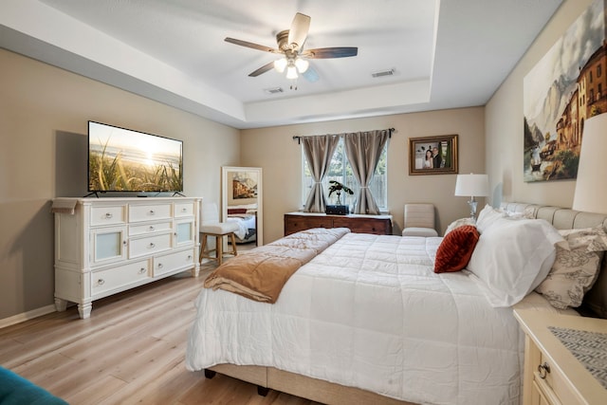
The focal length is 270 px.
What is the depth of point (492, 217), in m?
1.963
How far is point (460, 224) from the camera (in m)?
2.301
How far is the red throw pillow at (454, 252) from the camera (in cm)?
164.1
